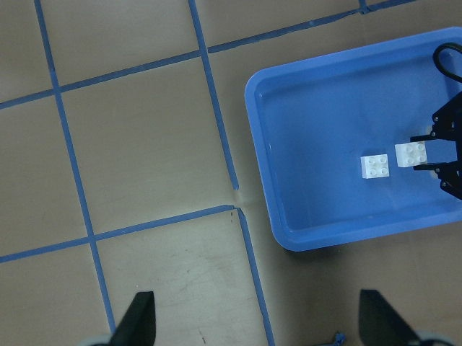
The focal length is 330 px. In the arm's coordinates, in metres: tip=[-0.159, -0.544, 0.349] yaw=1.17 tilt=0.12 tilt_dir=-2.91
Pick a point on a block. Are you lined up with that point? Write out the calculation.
Block: at (374, 166)
Where the gripper would land: (257, 208)
Error right in the image ≈ 0.168 m
Error up in the image ≈ 0.064 m
Image right, in the arm's axes = (cos(yaw), sin(yaw)) = (cos(1.17), sin(1.17)) = (0.390, 0.921)
Image up, in the arm's axes = (-sin(yaw), cos(yaw)) = (-0.921, 0.390)
Move = error right × image right + error up × image up = 0.168 × (0.390, 0.921) + 0.064 × (-0.921, 0.390) = (0.007, 0.180) m
Goal = tip + move = (-0.159, -0.544) + (0.007, 0.180) = (-0.152, -0.364) m
Distance to move = √(0.007² + 0.180²) = 0.180 m
Lined up (within 0.02 m)? 0.180 ≥ 0.02, so no
